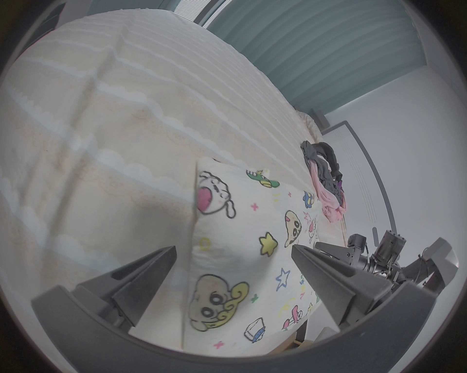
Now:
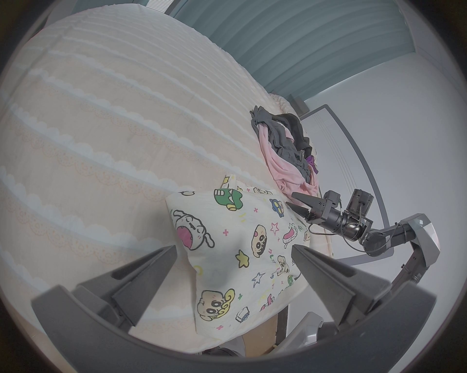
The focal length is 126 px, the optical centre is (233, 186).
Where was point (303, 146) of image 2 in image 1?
[336, 174]
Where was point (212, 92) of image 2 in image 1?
[285, 139]
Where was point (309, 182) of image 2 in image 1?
[341, 205]
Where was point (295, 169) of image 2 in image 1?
[334, 197]
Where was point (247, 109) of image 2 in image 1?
[299, 145]
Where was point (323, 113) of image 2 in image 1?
[343, 129]
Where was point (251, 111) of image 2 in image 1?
[301, 146]
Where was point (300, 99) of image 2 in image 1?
[321, 113]
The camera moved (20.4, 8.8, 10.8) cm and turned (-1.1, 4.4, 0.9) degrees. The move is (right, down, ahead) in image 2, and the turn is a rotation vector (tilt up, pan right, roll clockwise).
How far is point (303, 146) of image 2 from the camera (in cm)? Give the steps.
Same point in image 1: (336, 174)
Lens distortion: too large to triangulate
Estimated depth ~ 49.7 cm
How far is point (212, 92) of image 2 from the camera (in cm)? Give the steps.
Same point in image 1: (285, 139)
Lens distortion: too large to triangulate
Estimated depth ~ 30.0 cm
